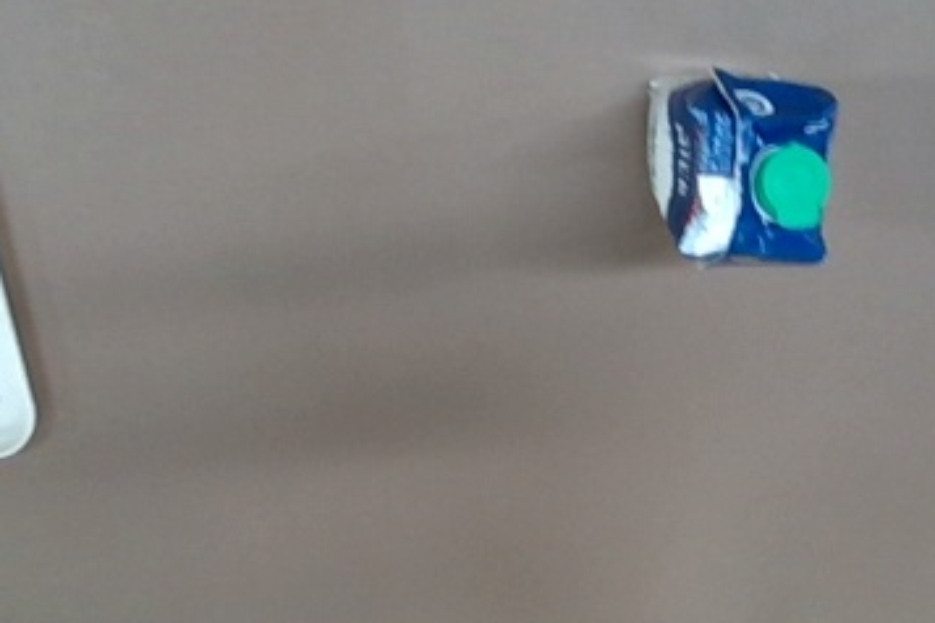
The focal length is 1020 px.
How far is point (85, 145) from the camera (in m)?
0.658
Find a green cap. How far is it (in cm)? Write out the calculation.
Location: (794, 176)
Edge pixels: (792, 145), (792, 229)
Apparent span = 229 − 145 = 84 px
Actual span ≈ 3.6 cm
Depth = focal length × actual span / apparent span = 1020 × 3.6 / 84 = 43.7 cm
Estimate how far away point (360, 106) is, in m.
0.635
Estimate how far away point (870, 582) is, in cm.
68.4
